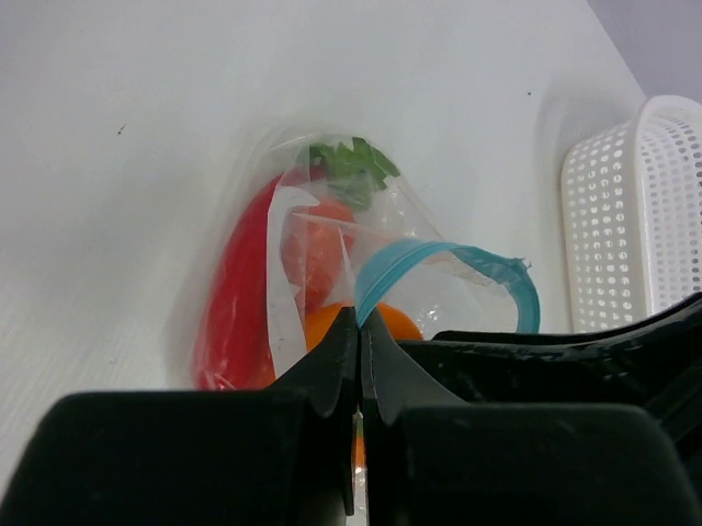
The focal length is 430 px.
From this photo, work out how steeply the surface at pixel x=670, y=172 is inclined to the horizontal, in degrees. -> 76
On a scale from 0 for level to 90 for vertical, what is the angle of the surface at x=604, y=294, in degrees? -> 78
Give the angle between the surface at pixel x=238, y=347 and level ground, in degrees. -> 14
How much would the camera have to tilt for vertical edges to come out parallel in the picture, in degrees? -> 56
